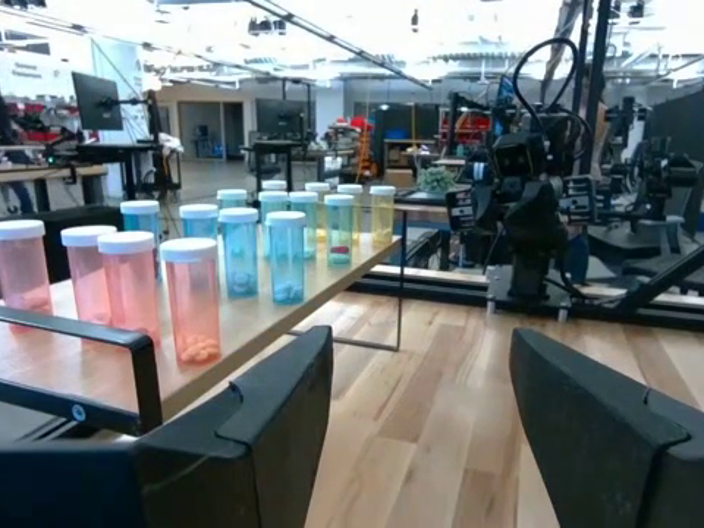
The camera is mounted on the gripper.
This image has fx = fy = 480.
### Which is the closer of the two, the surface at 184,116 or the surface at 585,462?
The surface at 585,462.

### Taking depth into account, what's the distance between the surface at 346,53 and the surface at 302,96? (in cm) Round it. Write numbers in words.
Sixty-one centimetres.

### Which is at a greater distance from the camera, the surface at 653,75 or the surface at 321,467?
The surface at 653,75.

